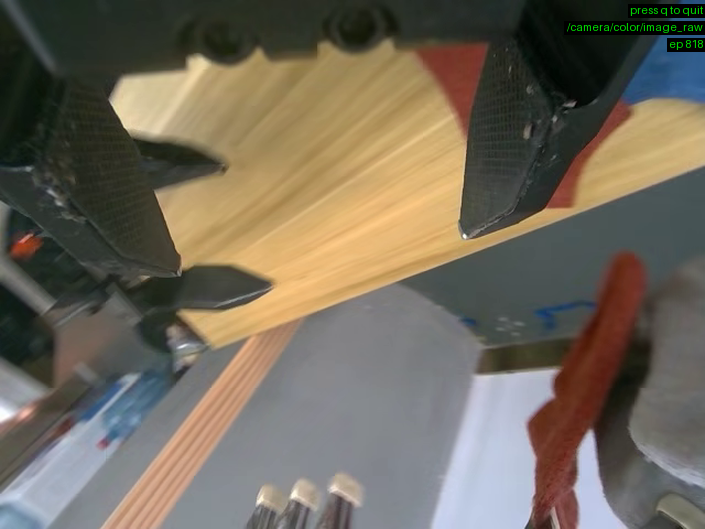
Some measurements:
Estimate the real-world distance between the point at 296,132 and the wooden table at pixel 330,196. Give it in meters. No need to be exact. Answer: 0.06
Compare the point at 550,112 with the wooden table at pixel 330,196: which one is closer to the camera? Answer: point at 550,112
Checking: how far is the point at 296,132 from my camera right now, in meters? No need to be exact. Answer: 0.34
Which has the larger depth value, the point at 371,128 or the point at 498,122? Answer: point at 371,128
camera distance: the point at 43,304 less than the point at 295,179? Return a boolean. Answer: True
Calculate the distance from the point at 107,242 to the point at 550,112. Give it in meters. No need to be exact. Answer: 0.08
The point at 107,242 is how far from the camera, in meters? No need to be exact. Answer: 0.08
